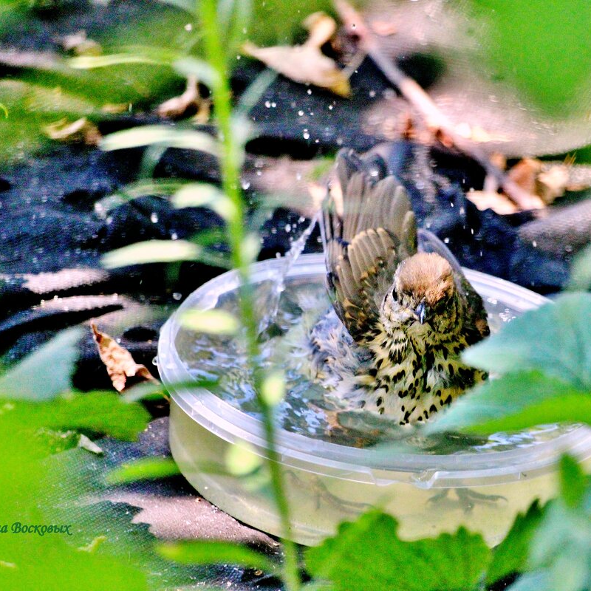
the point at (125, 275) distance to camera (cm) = 70
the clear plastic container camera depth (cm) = 54
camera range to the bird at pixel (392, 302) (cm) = 62
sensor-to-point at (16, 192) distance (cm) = 73
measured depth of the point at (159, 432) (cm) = 61
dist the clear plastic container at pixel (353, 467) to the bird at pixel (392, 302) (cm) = 11
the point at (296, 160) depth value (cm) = 81
